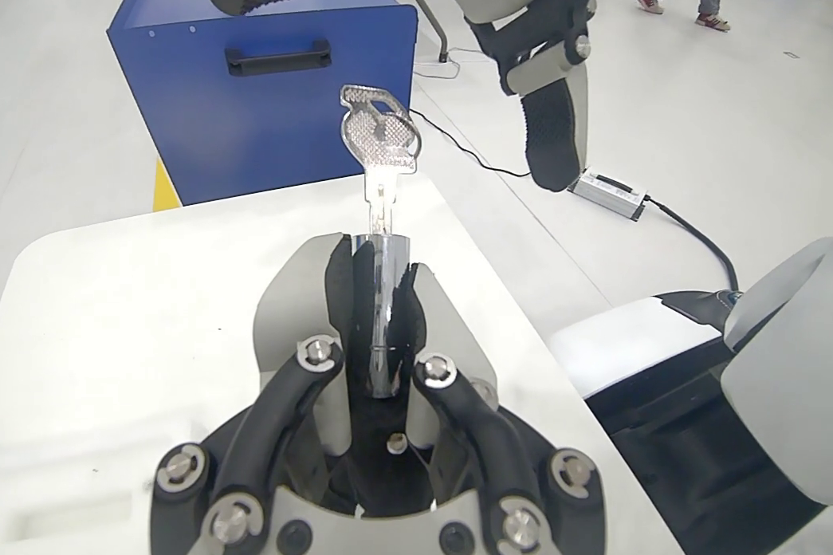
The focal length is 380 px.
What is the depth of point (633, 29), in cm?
289.9
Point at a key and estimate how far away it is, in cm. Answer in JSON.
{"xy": [380, 140], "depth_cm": 13.7}
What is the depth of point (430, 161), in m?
1.722
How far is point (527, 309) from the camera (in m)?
1.206
